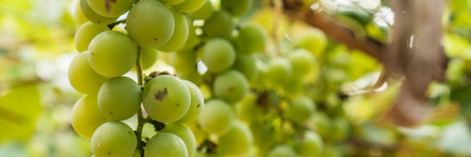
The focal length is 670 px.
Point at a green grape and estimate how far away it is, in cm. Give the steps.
Location: (112, 53)
Edges: (88, 53), (136, 53)
Apparent size = 136 - 88 = 48 px
True size ≈ 1.6 cm
Distance = focal length × true size / apparent size = 670 × 1.6 / 48 = 22.3 cm
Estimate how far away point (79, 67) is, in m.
0.238
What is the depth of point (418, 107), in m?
0.269
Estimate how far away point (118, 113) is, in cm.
22.4
